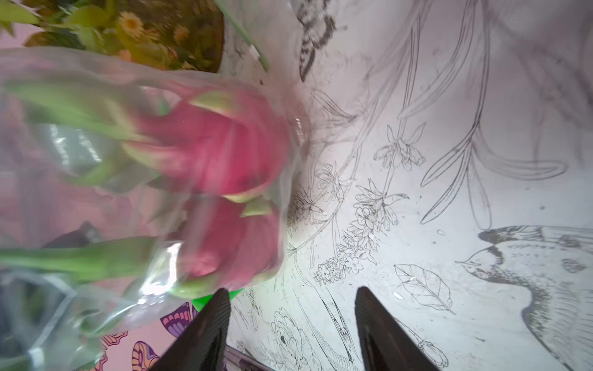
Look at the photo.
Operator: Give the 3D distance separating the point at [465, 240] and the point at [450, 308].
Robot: 5.8 centimetres
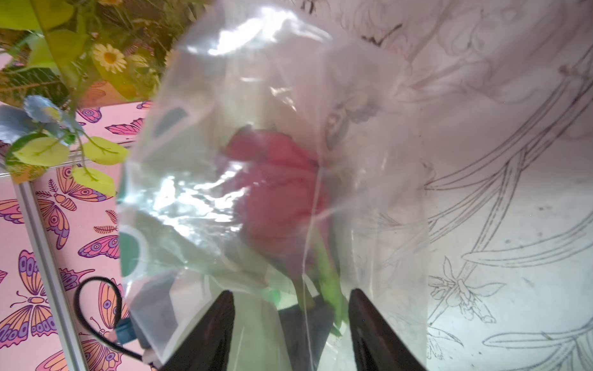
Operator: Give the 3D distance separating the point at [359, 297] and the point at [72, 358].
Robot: 91.3 centimetres
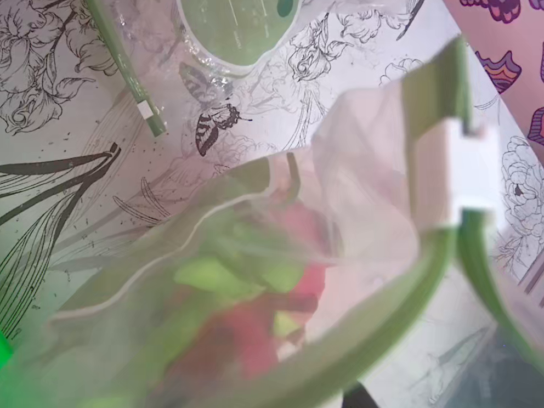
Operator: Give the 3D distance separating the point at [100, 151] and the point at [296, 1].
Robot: 21.7 centimetres
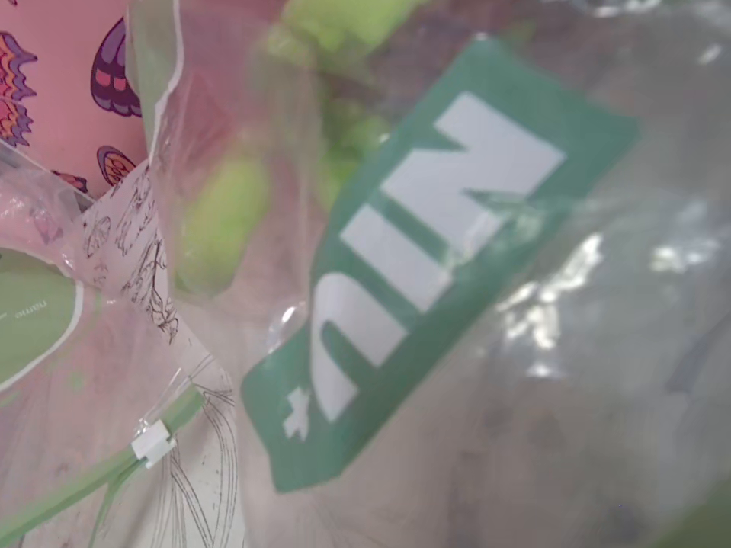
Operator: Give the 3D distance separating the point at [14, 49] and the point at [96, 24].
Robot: 10.2 centimetres
